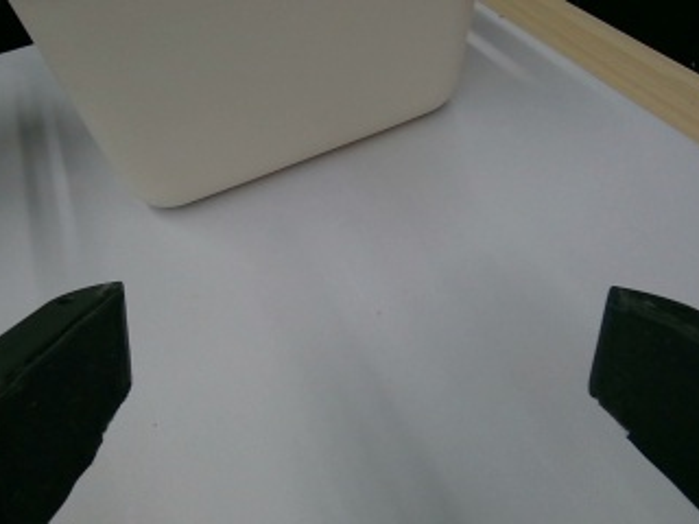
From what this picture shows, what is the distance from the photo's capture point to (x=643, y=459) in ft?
0.69

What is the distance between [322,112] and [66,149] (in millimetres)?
203

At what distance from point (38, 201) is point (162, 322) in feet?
0.48

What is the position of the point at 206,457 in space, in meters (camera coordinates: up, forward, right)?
(-0.090, 0.213, -0.066)

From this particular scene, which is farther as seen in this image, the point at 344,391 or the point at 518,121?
the point at 518,121

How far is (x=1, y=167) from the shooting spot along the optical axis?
0.33 metres

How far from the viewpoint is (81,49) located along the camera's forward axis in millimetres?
199

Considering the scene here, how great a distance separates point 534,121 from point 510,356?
0.606 feet

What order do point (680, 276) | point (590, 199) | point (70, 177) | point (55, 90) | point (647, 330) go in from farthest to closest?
point (55, 90), point (70, 177), point (590, 199), point (680, 276), point (647, 330)

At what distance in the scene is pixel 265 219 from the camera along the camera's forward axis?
0.29 meters

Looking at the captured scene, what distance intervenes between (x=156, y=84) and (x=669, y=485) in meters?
0.29

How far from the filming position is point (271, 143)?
288mm

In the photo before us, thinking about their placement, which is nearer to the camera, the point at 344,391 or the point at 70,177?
the point at 344,391

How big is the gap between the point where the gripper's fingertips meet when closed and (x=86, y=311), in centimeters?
5.7

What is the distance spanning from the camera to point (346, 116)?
0.30 m

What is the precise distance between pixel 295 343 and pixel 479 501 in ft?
0.36

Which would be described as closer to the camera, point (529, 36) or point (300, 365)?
point (300, 365)

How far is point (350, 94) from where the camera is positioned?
289mm

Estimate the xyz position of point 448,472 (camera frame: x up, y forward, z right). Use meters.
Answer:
(-0.091, 0.208, 0.042)

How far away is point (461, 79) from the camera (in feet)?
1.22

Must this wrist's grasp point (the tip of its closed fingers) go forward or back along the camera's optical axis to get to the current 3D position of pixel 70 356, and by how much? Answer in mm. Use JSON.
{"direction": "back", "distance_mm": 45}

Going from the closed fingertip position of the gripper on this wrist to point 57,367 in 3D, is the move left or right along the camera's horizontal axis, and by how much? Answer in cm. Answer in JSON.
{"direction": "left", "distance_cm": 4.2}

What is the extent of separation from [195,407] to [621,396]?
0.638 ft

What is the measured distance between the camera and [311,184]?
0.31 metres

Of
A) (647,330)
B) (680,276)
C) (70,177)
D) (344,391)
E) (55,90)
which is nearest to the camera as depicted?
(647,330)

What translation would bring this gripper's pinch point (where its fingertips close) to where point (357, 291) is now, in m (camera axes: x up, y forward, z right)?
(-0.008, 0.151, 0.004)

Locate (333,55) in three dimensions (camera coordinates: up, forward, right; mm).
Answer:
(114, 260, -10)
